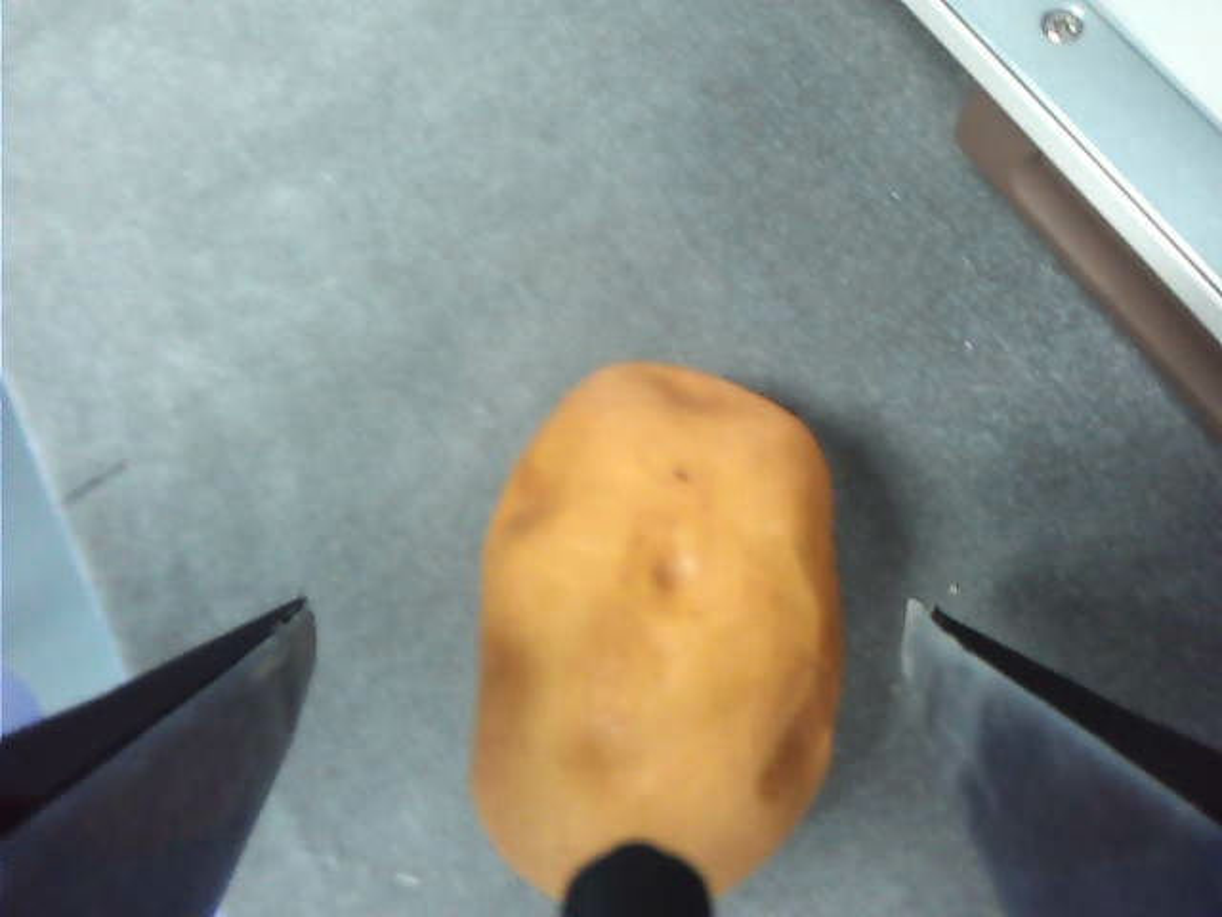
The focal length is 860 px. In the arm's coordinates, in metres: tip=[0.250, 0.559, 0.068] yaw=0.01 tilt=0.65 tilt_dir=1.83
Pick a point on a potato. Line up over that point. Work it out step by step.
Potato: at (663, 654)
Where the gripper would land: (625, 622)
Offset right in the picture ~ 0.007 m
Offset up in the picture ~ -0.004 m
Picture right, in the arm's axes = (cos(yaw), sin(yaw)) = (cos(0.01), sin(0.01)) = (1.000, 0.010)
Picture up, in the arm's axes = (-sin(yaw), cos(yaw)) = (-0.010, 1.000)
Move = offset right * picture right + offset up * picture up = 0.007 * (1.000, 0.010) + (-0.004) * (-0.010, 1.000) = (0.007, -0.004) m
Goal = tip + move = (0.250, 0.559) + (0.007, -0.004) = (0.257, 0.555) m
Distance to move = sqrt(0.007**2 + (-0.004)**2) = 0.008 m
Lined up before the move (within 0.02 m)? 0.008 < 0.02, so yes
